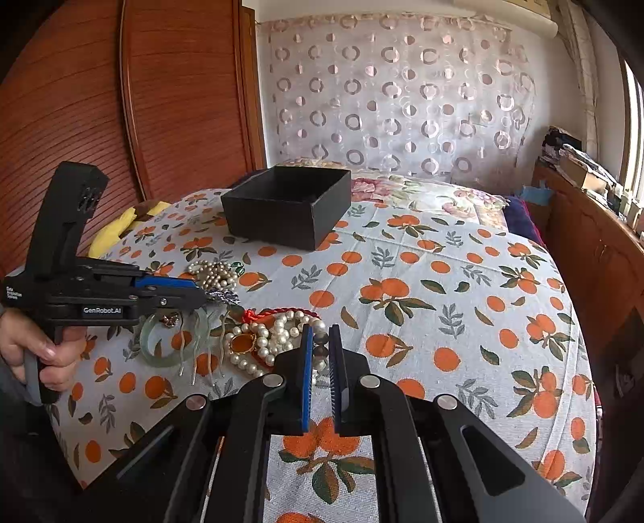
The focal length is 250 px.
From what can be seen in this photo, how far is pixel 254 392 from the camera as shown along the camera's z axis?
6.7 cm

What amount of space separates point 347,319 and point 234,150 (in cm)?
131.9

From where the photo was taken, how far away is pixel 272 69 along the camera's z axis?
1684 mm

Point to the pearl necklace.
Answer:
(282, 334)

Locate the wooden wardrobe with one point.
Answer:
(121,121)

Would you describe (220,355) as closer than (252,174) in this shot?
Yes

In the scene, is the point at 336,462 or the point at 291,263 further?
the point at 291,263

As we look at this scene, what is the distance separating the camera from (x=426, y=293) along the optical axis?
0.212m

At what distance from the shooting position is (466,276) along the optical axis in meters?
0.224

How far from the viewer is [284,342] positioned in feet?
0.544

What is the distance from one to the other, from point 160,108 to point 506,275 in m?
1.180

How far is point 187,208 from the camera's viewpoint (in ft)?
1.366

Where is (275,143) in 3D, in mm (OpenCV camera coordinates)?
(-447, -1256, 2167)

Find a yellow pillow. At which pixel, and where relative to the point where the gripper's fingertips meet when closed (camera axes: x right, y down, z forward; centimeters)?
[121, 225], offset (-53.2, -15.8, 36.4)

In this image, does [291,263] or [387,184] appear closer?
[291,263]

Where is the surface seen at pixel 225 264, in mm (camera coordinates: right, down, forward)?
(-104, -8, 258)

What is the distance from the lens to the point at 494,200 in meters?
1.035

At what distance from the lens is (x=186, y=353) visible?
17.2cm

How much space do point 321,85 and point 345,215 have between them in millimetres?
2025

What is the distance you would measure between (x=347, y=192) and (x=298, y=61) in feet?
7.049
